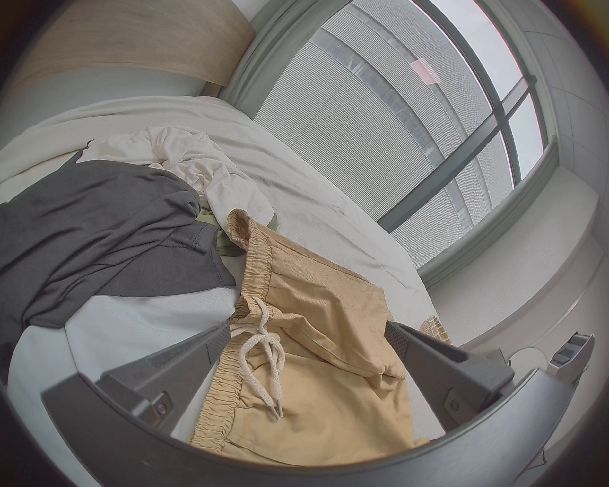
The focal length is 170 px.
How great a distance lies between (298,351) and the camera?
0.192m

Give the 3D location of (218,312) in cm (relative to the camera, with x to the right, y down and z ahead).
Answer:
(-8.5, 6.8, 14.5)

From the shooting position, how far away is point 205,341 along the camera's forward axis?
0.204 ft

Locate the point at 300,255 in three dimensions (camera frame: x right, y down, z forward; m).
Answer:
(-0.007, 0.023, 0.318)

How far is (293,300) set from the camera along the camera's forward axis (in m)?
0.187

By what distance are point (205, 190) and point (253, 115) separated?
96.3 centimetres

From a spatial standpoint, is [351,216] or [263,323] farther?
[351,216]

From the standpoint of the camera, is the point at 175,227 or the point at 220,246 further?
the point at 220,246

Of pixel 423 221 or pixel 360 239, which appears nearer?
pixel 360 239

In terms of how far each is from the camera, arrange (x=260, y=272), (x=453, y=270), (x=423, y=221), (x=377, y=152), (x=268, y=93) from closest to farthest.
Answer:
(x=260, y=272), (x=268, y=93), (x=377, y=152), (x=423, y=221), (x=453, y=270)

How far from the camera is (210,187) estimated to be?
0.230 m

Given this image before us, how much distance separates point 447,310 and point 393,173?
153.1 centimetres

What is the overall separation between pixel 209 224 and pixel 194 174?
0.288 ft

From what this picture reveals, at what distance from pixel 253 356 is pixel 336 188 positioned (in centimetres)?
103.7

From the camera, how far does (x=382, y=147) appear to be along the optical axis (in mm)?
1034

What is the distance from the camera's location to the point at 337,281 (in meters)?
0.361

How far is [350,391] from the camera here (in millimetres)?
192

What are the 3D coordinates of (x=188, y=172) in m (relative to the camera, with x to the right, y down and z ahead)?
(-0.171, -0.104, 0.202)

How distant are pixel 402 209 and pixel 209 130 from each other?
1411mm

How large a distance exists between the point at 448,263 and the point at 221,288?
2.008 m

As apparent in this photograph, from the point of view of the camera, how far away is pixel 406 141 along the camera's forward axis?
3.246 ft

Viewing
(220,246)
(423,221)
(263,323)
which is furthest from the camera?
(423,221)

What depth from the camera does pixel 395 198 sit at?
127.9 cm
